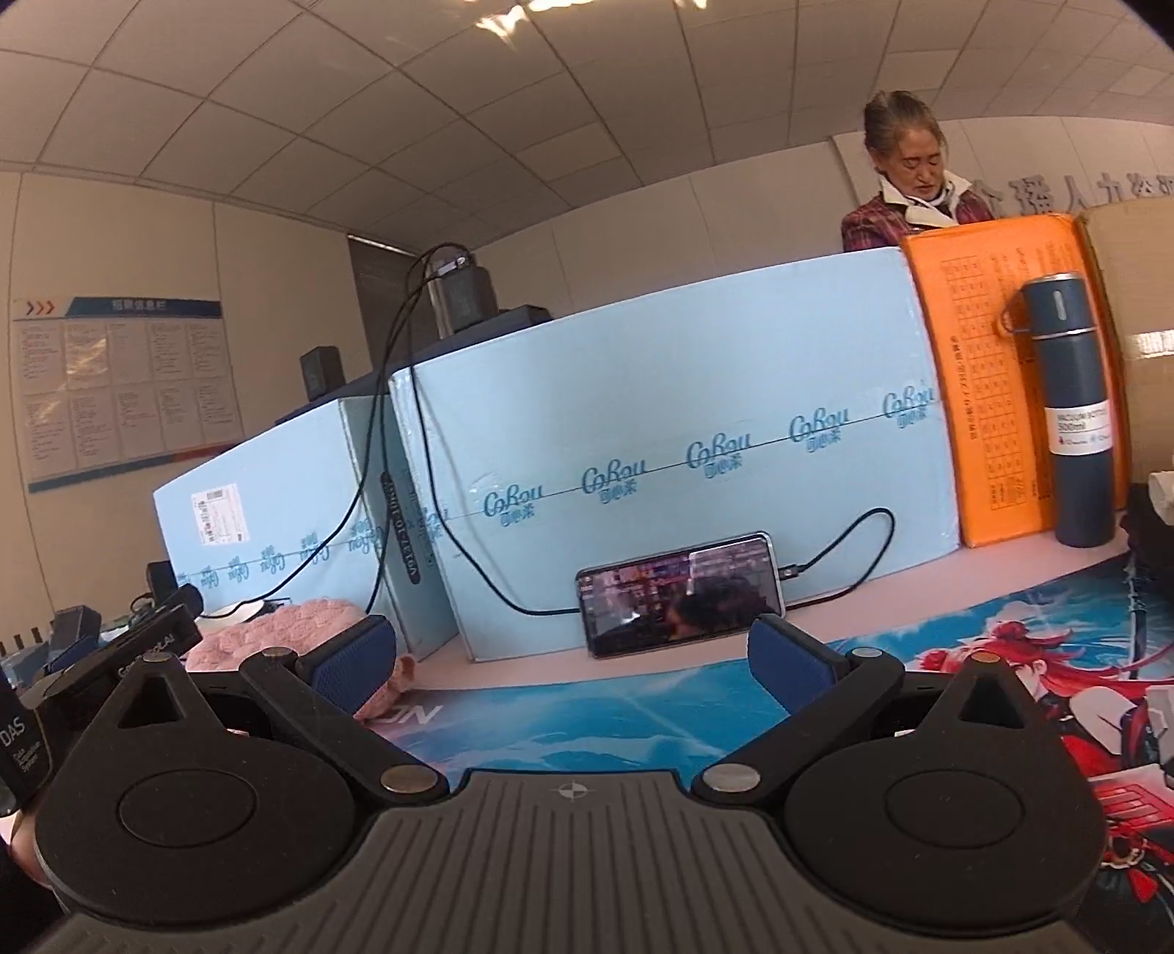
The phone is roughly 0.074 m across.
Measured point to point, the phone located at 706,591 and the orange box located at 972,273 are 0.376 m apart.
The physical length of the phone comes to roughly 0.164 m.
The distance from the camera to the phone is 0.426 m.
